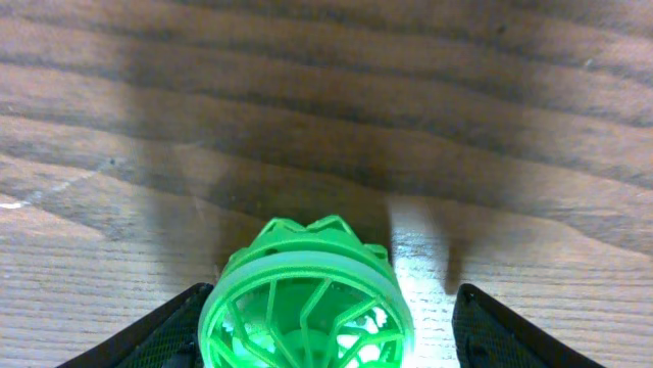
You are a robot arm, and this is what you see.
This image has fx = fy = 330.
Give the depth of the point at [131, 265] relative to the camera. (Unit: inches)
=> About 4 inches from the camera.
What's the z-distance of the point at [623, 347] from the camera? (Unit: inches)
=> I'd estimate 4 inches.
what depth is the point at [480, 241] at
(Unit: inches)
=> Close to 4 inches.
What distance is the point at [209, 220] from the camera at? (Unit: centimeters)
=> That's 9 centimeters.
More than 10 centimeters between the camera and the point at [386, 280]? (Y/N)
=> N
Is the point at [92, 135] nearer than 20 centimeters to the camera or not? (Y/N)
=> Y
